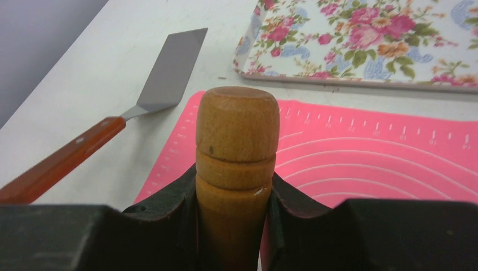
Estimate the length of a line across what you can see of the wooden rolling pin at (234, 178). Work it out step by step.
Physical size ≈ 2.6 cm
Endpoints: (195, 176), (271, 181)
Size in pixels = sqrt((271 - 195)^2 + (181 - 176)^2) = 76 px
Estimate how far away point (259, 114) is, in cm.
7.3
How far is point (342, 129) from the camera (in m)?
0.208
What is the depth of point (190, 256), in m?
0.092
